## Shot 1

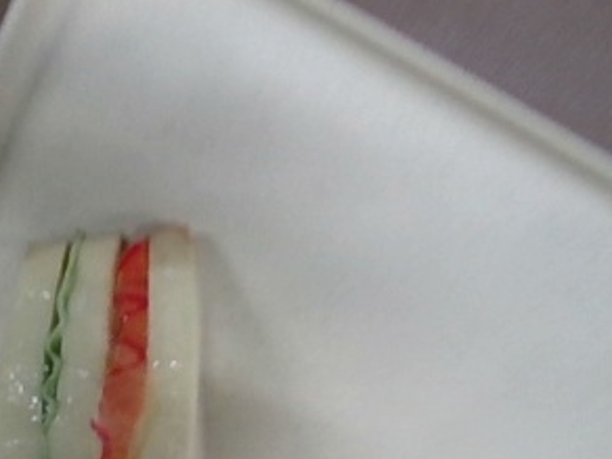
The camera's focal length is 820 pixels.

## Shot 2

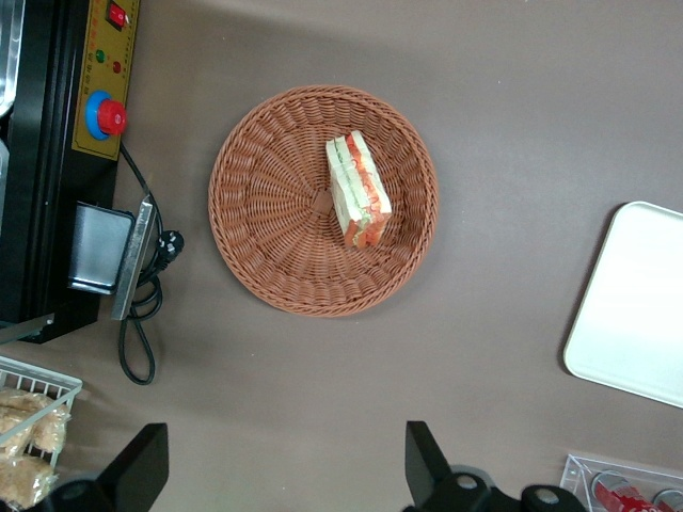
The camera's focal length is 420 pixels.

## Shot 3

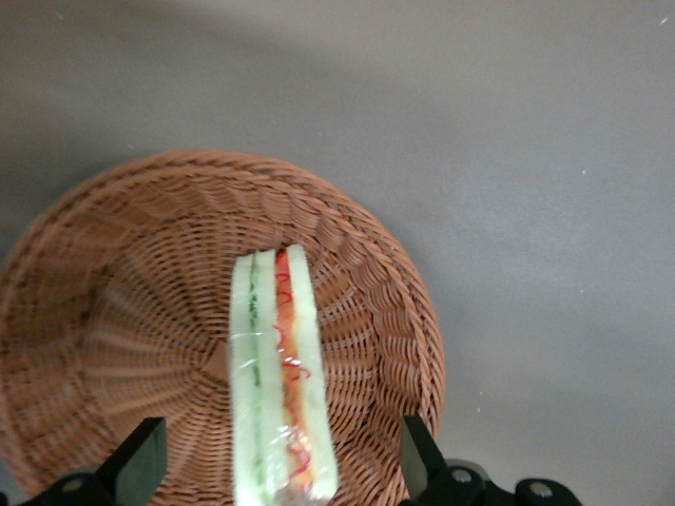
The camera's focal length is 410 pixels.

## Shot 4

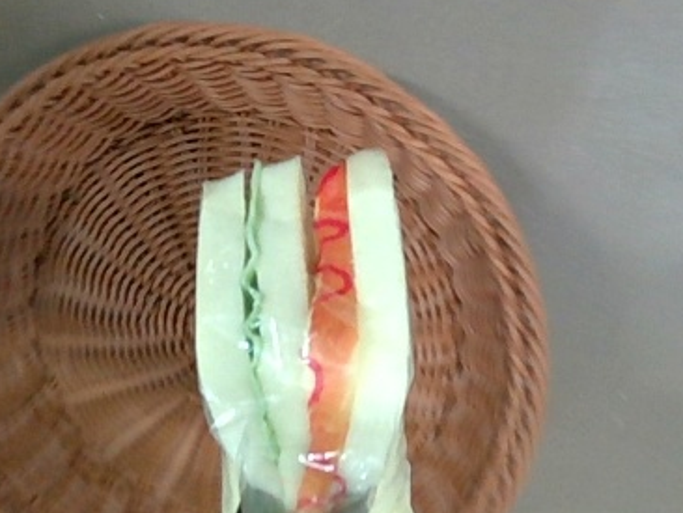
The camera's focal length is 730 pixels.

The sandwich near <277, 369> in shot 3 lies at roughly 8.5 inches from the camera.
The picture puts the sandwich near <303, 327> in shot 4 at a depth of 5.7 inches.
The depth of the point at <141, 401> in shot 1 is 7.0 inches.
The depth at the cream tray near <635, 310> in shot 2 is 23.4 inches.
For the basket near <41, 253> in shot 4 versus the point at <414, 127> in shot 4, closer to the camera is the point at <414, 127> in shot 4.
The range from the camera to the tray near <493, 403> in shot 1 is 9.2 inches.
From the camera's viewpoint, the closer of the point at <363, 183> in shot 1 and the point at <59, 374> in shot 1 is the point at <59, 374> in shot 1.
